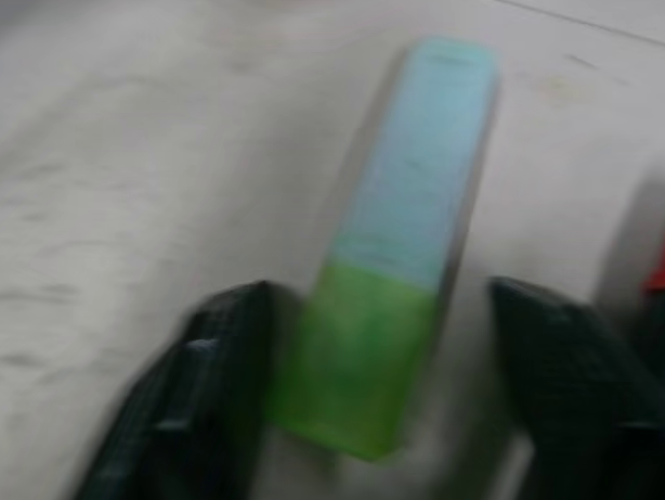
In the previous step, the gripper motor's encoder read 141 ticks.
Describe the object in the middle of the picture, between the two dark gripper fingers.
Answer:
It is a long, narrow object that is light blue at one end and green at the other.
Report the depth value at the spot at (393, 248).
Answer:
9.3 centimeters.
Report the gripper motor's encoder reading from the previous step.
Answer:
141 ticks
Quick one: depth of the spot located at (664, 261)?
Answer:
10.2 centimeters.
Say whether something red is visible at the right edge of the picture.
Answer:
Yes, something red is visible.
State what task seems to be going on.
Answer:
Grasping or placing an object
